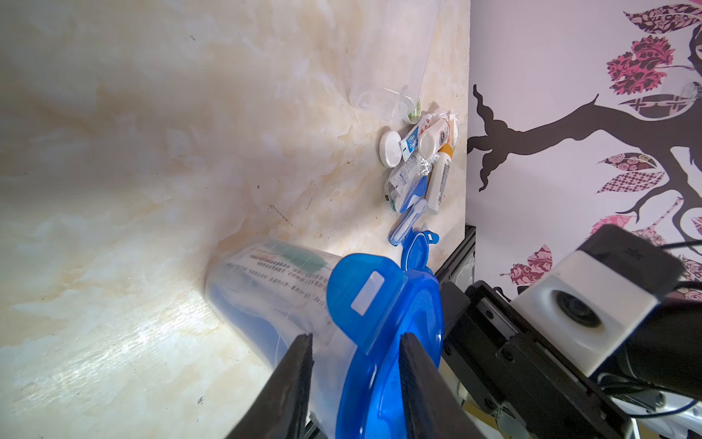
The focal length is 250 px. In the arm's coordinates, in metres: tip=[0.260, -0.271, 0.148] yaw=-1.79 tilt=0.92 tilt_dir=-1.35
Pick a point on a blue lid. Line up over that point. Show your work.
Blue lid: pixel (384, 302)
Going straight down, the gripper lands at: (337, 340)
Gap right in the picture ≈ 0.012 m
Gap up in the picture ≈ 0.015 m
Picture right, in the arm's axes = (cos(yaw), sin(yaw)) = (cos(-1.79), sin(-1.79)) = (-0.217, -0.976)
Picture up, in the arm's axes = (-sin(yaw), cos(yaw)) = (0.976, -0.217)
Move = gap right · picture right + gap up · picture up = 0.012 · (-0.217, -0.976) + 0.015 · (0.976, -0.217) = (0.012, -0.015) m
New position = tip + move = (0.260, -0.271) + (0.012, -0.015) = (0.272, -0.286) m
Length of the move = √(0.012² + (-0.015)²) = 0.019 m
Already lined up (within 0.02 m)? 0.019 < 0.02, so yes
